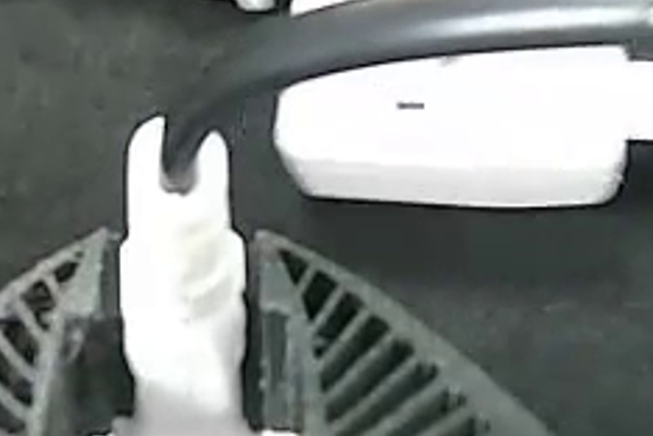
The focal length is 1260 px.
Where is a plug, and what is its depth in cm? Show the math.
Position in the image: (179, 331)
Edges: (121, 307), (246, 298)
Size in pixels = sqrt((246 - 121)**2 + (307 - 298)**2) = 125 px
Actual size ~ 1.2 cm
Distance from the camera = focal length * actual size / size in pixels = 1260 * 1.2 / 125 = 12.1 cm
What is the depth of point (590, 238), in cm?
19.8
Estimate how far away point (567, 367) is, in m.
0.19
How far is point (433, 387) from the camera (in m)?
0.10
